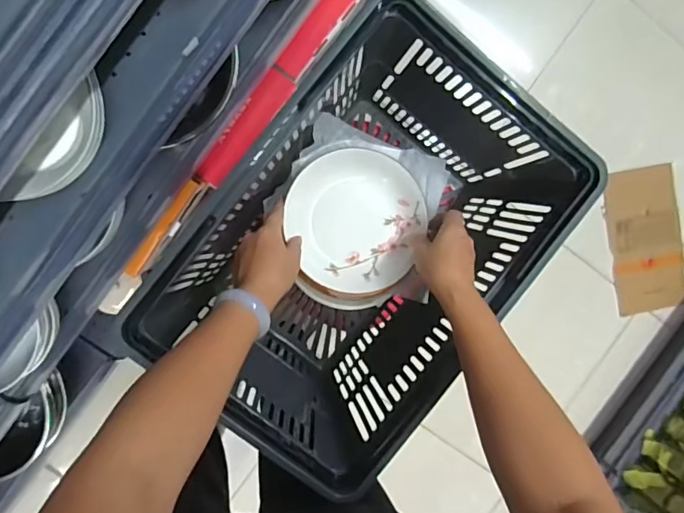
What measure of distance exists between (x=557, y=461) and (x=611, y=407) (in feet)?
3.14

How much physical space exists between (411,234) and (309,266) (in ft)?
0.43

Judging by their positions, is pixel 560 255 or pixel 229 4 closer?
pixel 229 4

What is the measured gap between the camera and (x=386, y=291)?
0.61m

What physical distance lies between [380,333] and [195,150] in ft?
1.27

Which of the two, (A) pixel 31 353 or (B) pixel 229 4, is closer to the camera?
(B) pixel 229 4

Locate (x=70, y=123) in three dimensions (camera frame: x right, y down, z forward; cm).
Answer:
(-25.4, -12.4, 45.3)

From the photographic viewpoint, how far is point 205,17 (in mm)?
493

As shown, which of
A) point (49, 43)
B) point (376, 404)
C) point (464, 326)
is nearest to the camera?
point (49, 43)

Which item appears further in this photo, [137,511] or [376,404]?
[376,404]

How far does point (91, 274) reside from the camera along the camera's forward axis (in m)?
0.69

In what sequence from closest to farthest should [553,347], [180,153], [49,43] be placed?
[49,43] → [180,153] → [553,347]

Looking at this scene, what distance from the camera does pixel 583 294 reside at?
4.357ft

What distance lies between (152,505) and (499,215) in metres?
0.51

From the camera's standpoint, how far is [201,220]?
1.654ft

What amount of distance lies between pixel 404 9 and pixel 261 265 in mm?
300

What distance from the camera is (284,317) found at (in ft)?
2.53

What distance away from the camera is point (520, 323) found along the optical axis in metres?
1.42

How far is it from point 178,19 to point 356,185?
260 mm

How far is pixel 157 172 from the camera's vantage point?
706 mm

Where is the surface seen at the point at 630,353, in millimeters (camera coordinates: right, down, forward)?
(734, 247, 1269)

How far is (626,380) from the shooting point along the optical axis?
1.22 metres

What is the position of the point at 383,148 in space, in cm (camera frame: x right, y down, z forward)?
(5.2, -13.4, 60.9)
